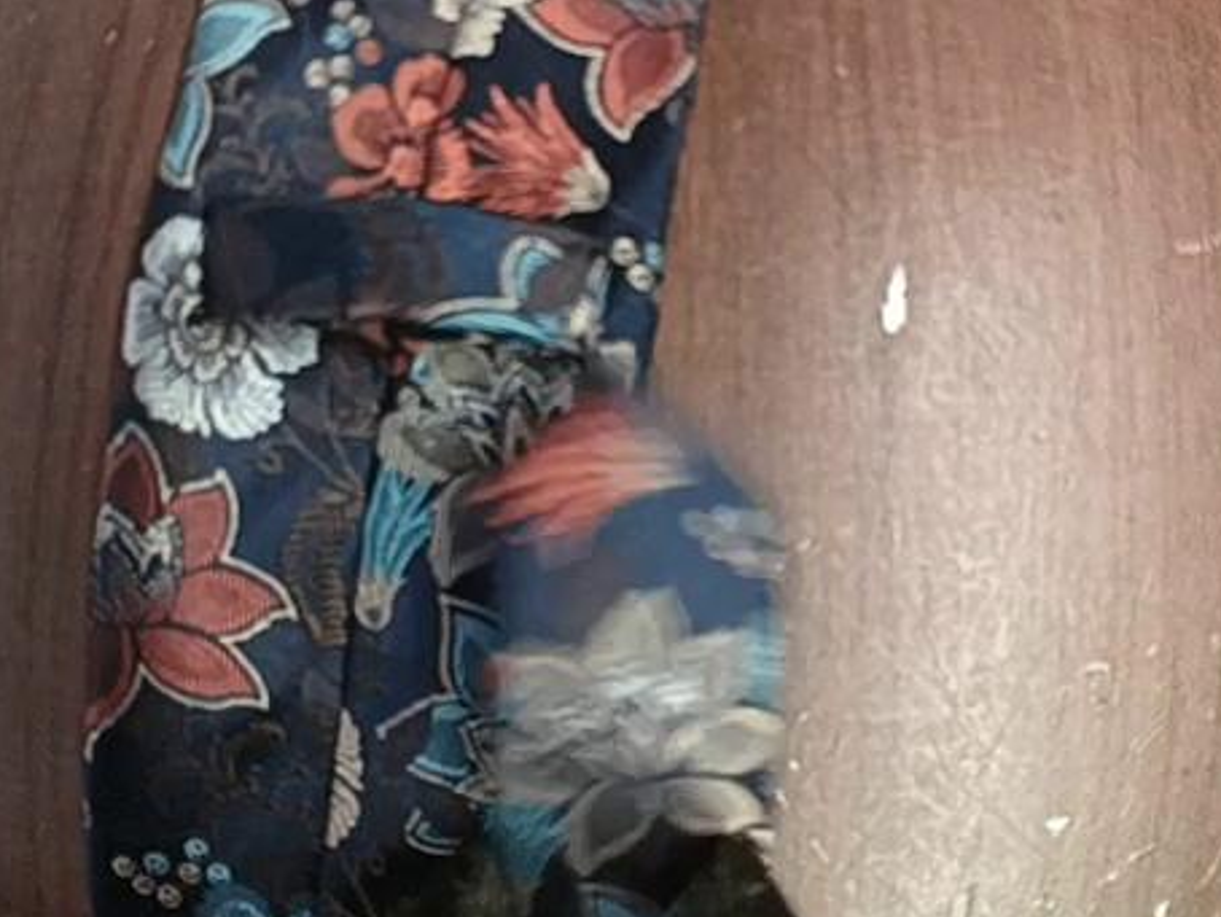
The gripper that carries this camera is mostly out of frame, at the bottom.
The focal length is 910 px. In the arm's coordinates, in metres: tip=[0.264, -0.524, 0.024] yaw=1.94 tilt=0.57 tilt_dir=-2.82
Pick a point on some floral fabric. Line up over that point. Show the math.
Floral fabric: at (437, 727)
Where the gripper would land: (603, 880)
Offset right in the image ~ -0.019 m
Offset up in the image ~ 0.018 m
Image right, in the arm's axes = (cos(yaw), sin(yaw)) = (cos(1.94), sin(1.94)) = (-0.361, 0.933)
Image up, in the arm's axes = (-sin(yaw), cos(yaw)) = (-0.933, -0.361)
Move = offset right * image right + offset up * image up = -0.019 * (-0.361, 0.933) + 0.018 * (-0.933, -0.361) = (-0.010, -0.024) m
Goal = tip + move = (0.264, -0.524) + (-0.010, -0.024) = (0.254, -0.548) m
Distance to move = sqrt((-0.010)**2 + (-0.024)**2) = 0.026 m
Lined up before the move (within 0.02 m)? 0.026 >= 0.02, so no
